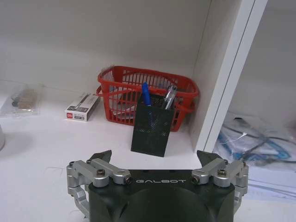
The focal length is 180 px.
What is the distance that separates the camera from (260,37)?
1.643 ft

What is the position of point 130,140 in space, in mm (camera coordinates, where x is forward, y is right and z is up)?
(414, -35, -65)

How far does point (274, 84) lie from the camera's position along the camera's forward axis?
554 millimetres

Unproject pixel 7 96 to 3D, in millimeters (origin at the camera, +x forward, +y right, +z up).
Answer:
(530, -407, 48)

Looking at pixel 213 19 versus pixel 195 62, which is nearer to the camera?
pixel 213 19

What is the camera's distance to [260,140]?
0.422 m

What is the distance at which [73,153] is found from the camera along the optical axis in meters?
0.351

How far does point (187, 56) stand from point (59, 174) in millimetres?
453

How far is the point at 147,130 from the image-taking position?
355mm

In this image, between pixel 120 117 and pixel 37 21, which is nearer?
pixel 120 117

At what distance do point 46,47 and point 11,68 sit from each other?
157mm

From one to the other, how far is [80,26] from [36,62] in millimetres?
200

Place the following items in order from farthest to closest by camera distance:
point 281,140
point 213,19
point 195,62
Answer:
point 195,62 → point 281,140 → point 213,19

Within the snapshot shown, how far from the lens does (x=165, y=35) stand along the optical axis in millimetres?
523

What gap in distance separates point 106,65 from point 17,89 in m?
0.288

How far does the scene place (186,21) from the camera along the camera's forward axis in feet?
1.650

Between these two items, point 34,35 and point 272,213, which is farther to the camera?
point 34,35

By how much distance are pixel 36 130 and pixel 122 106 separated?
0.200m

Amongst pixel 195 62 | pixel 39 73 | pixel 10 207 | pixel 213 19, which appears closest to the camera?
pixel 10 207

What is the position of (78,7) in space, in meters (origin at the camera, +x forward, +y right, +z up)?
(0.513, -0.192, 0.302)

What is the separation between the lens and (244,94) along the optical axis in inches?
22.75

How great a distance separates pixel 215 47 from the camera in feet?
1.231

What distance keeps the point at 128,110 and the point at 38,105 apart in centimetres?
25.5
